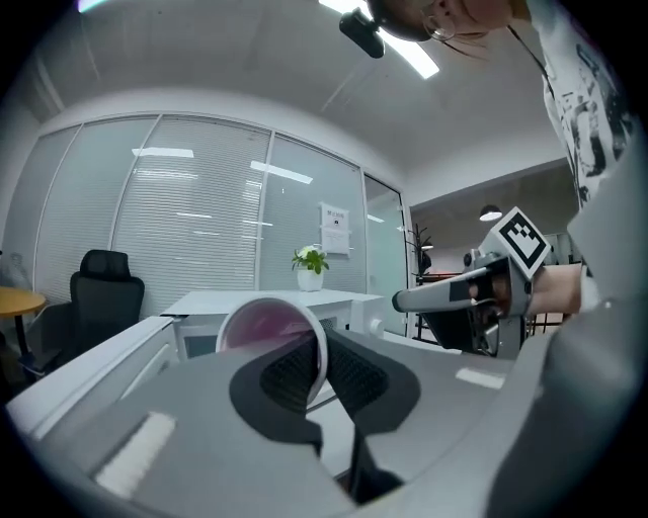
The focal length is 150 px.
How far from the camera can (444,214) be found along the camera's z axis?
2.262 m

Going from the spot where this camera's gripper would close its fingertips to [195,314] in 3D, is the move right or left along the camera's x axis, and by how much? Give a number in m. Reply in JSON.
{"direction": "left", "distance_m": 0.180}

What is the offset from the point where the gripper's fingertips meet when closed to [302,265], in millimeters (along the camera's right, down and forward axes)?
(-66, -26, 360)

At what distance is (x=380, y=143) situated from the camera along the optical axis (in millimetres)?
2124

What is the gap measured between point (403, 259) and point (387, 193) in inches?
40.44

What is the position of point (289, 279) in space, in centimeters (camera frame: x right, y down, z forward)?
(-24.6, 17.8, 115.6)

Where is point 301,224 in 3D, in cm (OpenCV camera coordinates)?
(-16.6, -27.6, 126.2)

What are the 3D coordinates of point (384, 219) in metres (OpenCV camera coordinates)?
(0.874, -0.522, 1.989)

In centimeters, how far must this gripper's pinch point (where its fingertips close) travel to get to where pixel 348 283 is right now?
139.4

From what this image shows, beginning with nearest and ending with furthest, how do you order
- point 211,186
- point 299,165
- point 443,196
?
point 211,186 → point 299,165 → point 443,196

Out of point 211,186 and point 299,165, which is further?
point 299,165

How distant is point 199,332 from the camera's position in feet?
0.549

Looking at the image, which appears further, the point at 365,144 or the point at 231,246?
the point at 365,144

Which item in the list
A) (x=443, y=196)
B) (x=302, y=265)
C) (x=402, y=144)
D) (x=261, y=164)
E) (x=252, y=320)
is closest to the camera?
(x=252, y=320)

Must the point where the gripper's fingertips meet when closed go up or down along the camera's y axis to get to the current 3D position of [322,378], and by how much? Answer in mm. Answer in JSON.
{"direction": "down", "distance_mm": 31}

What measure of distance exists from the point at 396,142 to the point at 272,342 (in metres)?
3.409

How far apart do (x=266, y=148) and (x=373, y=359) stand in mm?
1583

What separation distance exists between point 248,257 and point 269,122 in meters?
1.337

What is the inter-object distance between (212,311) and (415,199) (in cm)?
277.7

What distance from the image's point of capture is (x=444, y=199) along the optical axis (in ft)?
5.994

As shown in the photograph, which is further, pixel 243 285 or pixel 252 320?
pixel 243 285

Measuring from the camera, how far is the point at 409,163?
7.389 ft

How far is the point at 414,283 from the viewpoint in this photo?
82.69 inches

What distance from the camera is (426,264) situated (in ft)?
6.270

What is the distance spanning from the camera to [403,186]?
227.9 cm

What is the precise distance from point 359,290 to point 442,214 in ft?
7.426

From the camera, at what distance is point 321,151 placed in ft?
4.780
